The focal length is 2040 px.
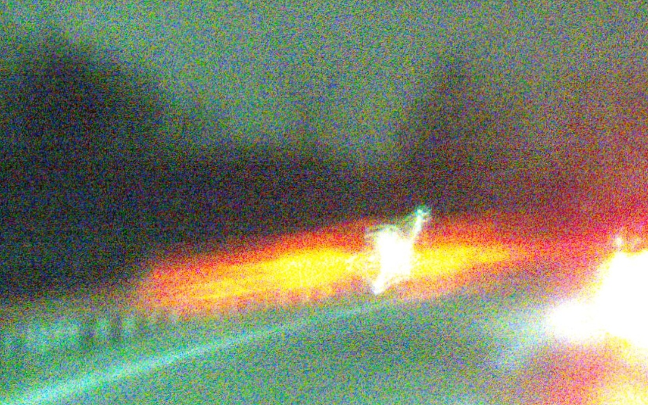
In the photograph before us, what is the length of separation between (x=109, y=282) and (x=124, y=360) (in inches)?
601

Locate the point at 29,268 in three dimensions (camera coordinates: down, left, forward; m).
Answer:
(1.22, 5.45, 37.79)

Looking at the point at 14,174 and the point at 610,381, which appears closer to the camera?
the point at 610,381

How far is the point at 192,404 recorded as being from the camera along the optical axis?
61.6 ft

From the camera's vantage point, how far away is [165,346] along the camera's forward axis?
2515cm

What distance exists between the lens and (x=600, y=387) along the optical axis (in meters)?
20.3

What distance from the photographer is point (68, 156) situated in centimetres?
3780

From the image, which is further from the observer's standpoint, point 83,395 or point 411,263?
point 411,263

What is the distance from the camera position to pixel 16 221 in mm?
38053

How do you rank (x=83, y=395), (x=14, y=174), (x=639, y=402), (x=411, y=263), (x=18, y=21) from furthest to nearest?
(x=18, y=21), (x=411, y=263), (x=14, y=174), (x=639, y=402), (x=83, y=395)

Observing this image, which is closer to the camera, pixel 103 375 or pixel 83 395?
pixel 83 395

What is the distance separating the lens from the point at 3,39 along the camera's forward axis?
54253 mm

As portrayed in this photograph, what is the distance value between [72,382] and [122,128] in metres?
17.9

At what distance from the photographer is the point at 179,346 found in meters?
25.0

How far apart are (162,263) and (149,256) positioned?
0.53 m

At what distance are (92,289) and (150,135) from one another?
3.01 meters

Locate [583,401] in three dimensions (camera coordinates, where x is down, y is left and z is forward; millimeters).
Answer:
(1864, -2455, 19241)

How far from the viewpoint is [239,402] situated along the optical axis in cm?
1855

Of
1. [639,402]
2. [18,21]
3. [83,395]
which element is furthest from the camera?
[18,21]

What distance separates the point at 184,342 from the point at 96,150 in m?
12.0

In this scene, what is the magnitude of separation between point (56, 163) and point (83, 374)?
60.6 feet

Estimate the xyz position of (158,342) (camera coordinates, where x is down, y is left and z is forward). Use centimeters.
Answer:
(181, 217, 2664)

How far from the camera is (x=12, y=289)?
37.7m
